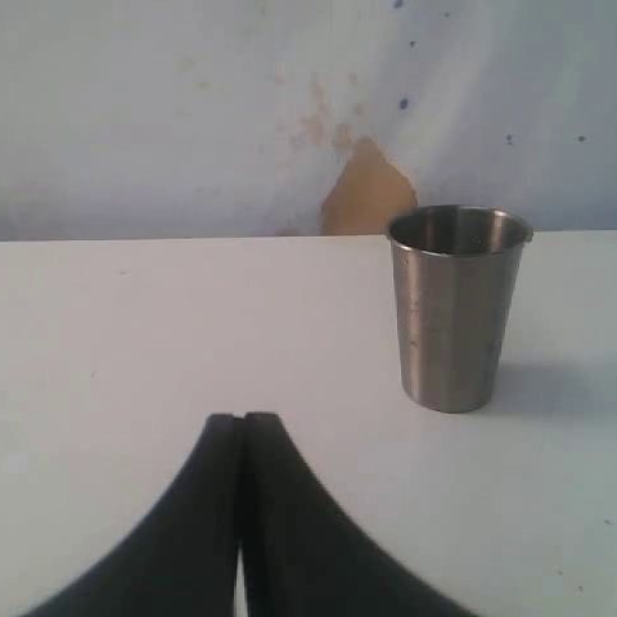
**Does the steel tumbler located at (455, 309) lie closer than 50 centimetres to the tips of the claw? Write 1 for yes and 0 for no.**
1

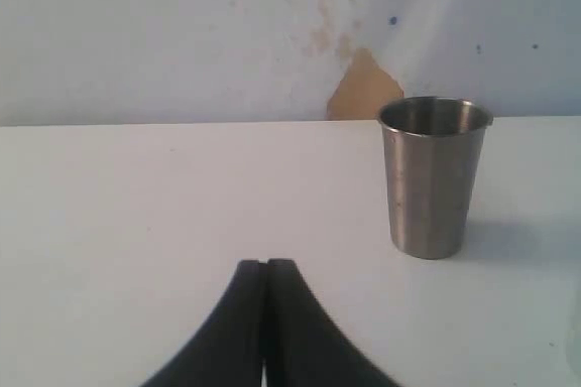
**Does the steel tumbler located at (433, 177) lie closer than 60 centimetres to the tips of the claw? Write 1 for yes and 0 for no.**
1

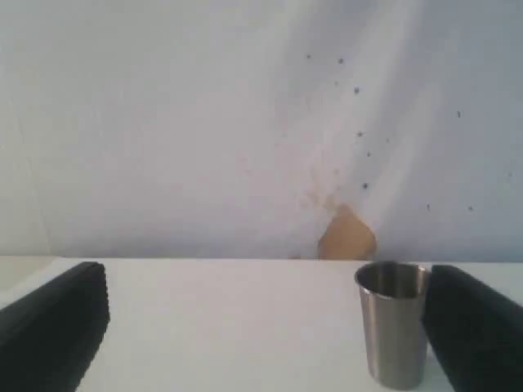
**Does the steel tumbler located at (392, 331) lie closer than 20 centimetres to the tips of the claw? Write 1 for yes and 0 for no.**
0

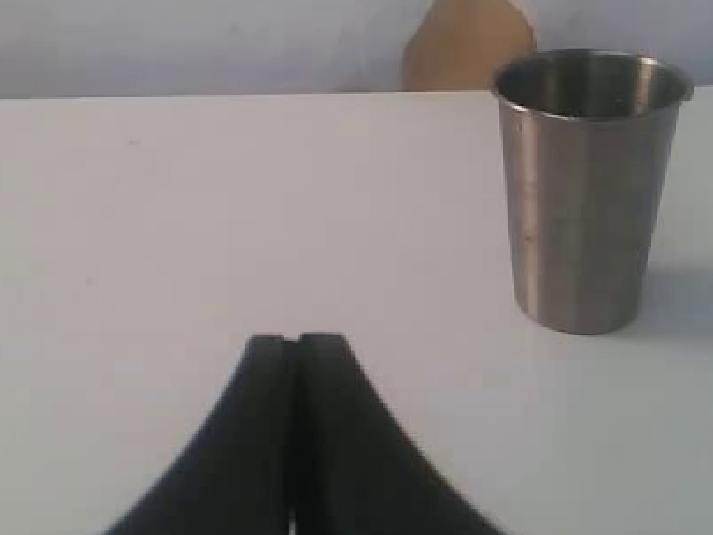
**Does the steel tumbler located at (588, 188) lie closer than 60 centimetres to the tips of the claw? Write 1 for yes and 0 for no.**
1

